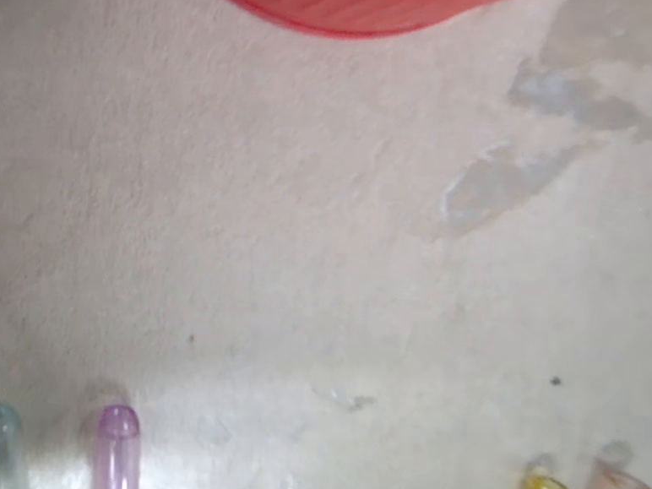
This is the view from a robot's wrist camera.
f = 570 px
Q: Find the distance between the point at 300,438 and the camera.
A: About 12.9 cm
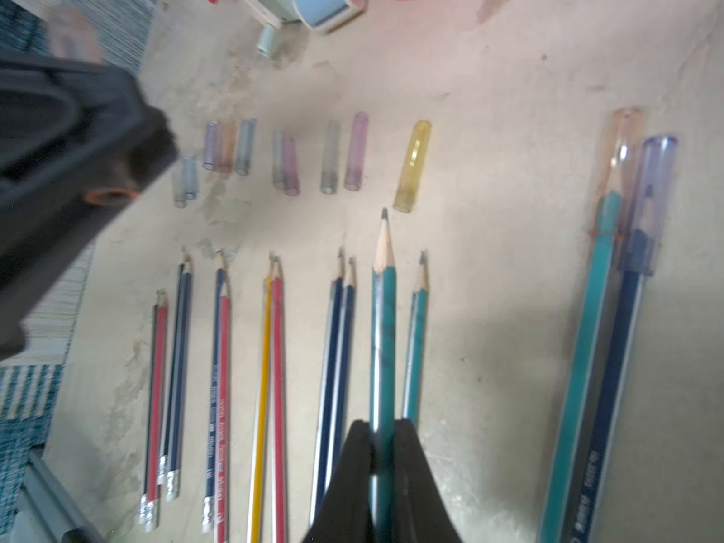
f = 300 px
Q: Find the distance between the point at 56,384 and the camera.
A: About 49.2 cm
